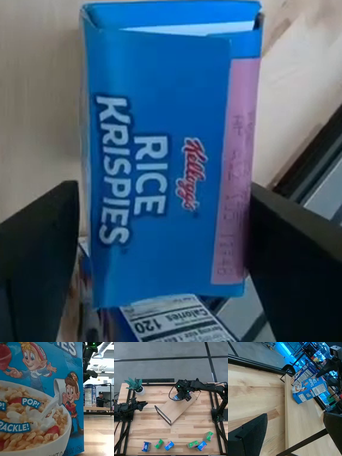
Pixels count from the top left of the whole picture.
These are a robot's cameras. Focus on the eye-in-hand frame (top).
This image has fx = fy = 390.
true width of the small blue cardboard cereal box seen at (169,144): 3.7 centimetres
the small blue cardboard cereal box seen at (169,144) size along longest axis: 6.7 centimetres
